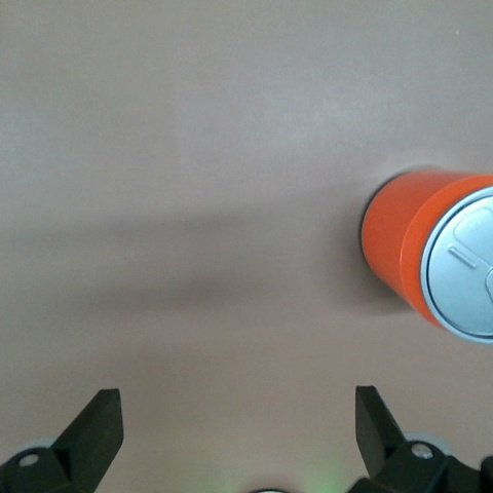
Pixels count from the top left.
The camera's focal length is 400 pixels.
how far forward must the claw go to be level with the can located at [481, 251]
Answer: Approx. 22.6 centimetres.
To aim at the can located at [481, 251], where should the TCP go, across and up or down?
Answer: 22.4 centimetres right; 3.1 centimetres up.
